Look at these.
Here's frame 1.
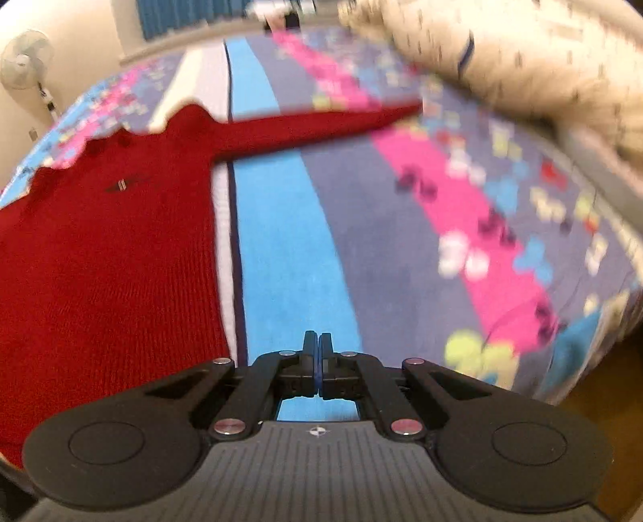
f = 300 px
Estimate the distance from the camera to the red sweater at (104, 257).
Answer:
30.6 centimeters.
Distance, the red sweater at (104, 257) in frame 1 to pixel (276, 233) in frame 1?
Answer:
22.2 centimeters.
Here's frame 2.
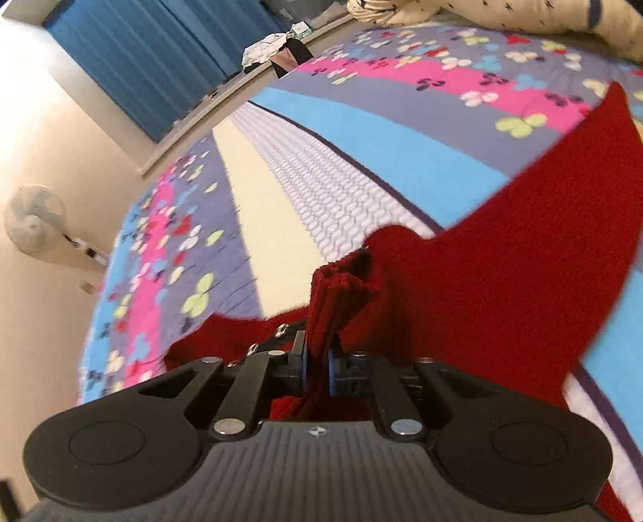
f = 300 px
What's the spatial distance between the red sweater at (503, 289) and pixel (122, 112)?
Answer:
261.3 centimeters.
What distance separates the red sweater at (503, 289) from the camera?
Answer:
18.7 centimeters.
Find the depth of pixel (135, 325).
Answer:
51.7 centimeters.
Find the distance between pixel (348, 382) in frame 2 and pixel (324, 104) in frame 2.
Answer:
70.4 centimeters.
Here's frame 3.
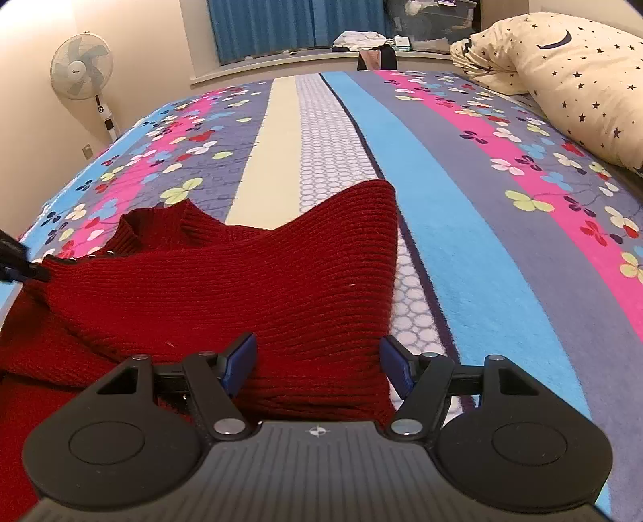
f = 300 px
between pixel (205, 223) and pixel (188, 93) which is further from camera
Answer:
Pixel (188, 93).
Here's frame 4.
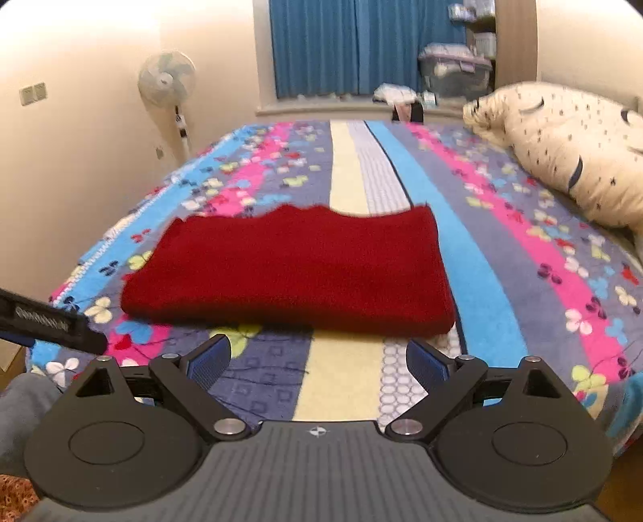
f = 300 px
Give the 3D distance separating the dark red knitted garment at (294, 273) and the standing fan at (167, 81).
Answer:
203.1 centimeters.
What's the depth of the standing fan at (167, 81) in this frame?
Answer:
160.1 centimeters.
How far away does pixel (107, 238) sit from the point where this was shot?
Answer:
64.9 centimeters.
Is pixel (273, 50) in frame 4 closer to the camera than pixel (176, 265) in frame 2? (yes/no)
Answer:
No.
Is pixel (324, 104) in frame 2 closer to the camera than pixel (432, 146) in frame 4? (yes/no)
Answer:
Yes.
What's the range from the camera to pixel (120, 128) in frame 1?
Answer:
48.5 centimeters.
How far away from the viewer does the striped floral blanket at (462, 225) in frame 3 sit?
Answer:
31.0 centimeters.
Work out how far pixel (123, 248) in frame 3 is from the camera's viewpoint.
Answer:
29.9 centimeters.
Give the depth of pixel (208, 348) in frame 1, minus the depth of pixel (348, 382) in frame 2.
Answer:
15.9 centimeters.
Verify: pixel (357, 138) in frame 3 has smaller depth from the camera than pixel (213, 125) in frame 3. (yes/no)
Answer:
Yes.
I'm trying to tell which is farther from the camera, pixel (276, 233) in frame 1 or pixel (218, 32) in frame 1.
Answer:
Pixel (218, 32) in frame 1.
